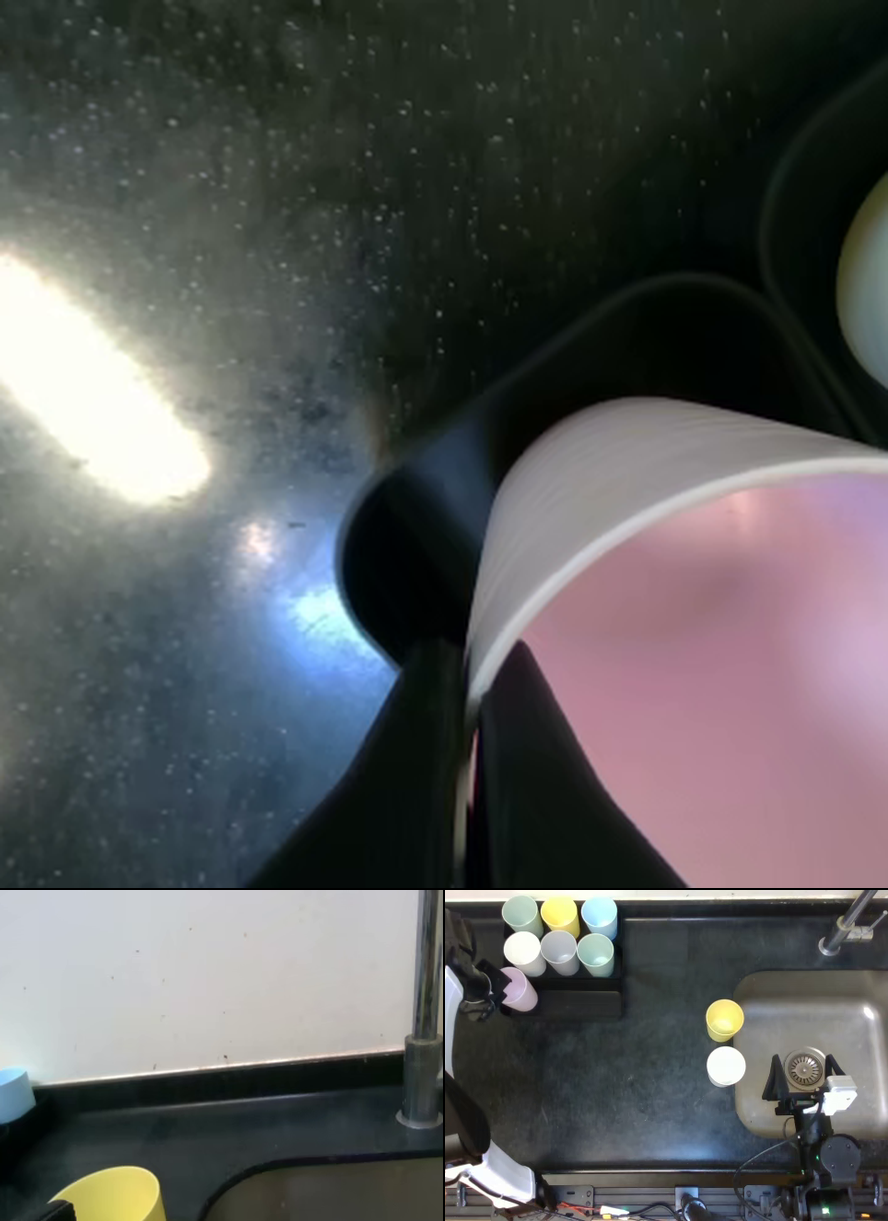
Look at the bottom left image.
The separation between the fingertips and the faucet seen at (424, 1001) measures 33 cm.
